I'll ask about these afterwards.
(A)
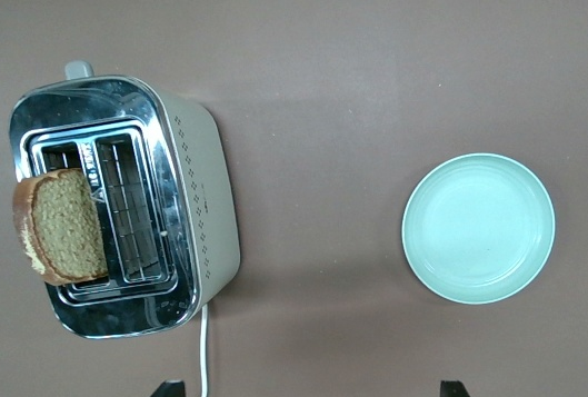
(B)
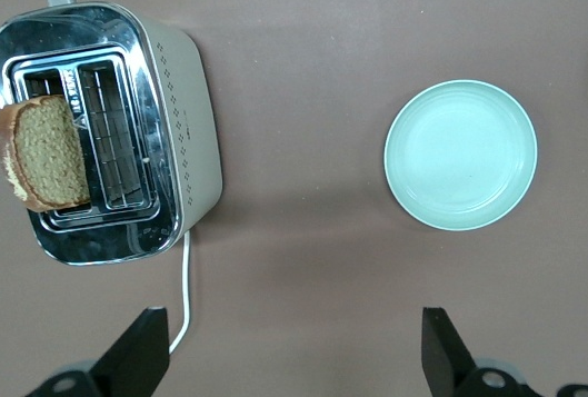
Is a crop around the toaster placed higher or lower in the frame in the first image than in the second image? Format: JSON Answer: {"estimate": "lower"}
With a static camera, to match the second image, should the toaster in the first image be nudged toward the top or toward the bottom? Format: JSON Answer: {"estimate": "toward the top"}
